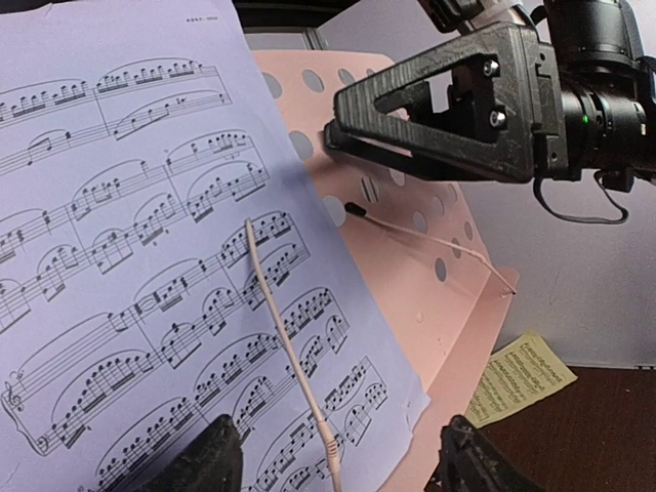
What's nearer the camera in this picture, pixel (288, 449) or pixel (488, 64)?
Pixel (488, 64), by the look of it.

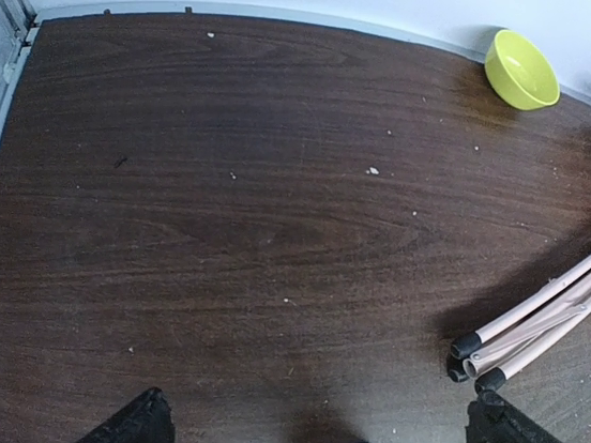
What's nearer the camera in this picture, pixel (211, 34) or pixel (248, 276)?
Pixel (248, 276), by the look of it.

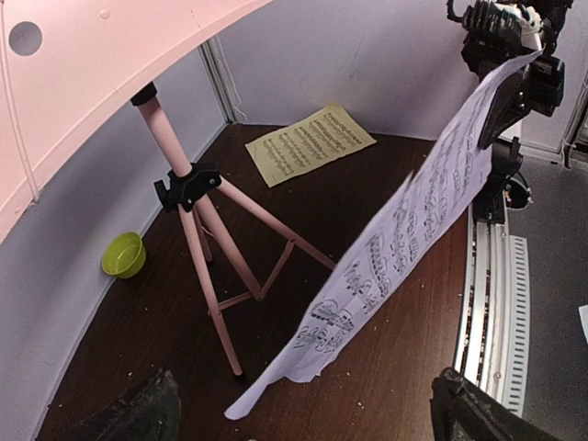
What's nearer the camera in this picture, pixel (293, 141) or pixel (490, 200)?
Pixel (490, 200), by the look of it.

